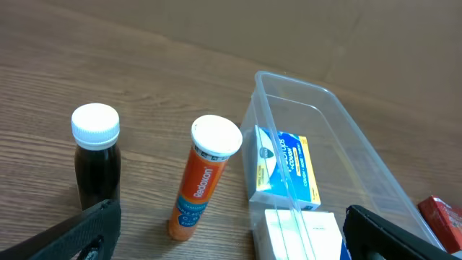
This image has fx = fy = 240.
The container located at (x=294, y=107) is at a depth of 36.7 cm.
The Euclidean distance from the gripper fingertips to the dark bottle is 12.0 cm.
Measured sideways from the fingers, the position of the container located at (x=294, y=107) is 9.7 cm right.
